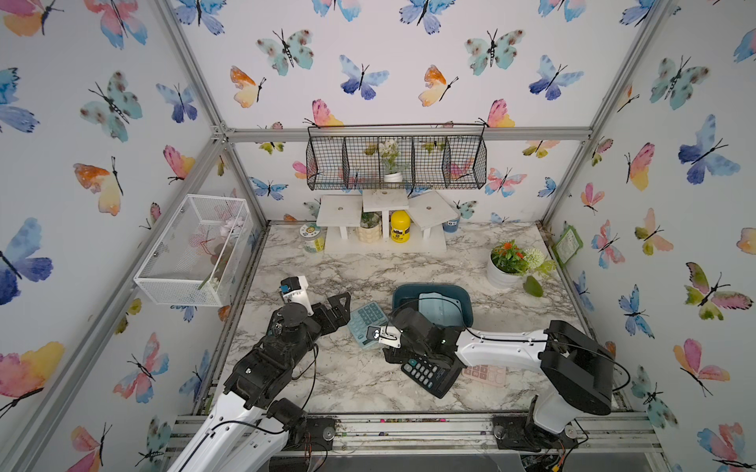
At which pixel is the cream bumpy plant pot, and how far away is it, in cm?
(370, 227), 113.0 cm
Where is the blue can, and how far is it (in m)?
(451, 226), 1.174 m
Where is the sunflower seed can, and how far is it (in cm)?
(314, 236), 108.0 cm
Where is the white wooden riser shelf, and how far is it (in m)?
(395, 222), 1.087 m
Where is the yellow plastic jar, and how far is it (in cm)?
(400, 219), 107.7 cm
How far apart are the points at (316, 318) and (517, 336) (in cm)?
39.6
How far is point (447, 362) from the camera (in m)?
0.615
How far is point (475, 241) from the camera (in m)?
1.174
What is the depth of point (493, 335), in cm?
56.8
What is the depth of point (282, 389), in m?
0.511
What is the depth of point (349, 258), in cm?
112.5
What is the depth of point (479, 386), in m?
0.832
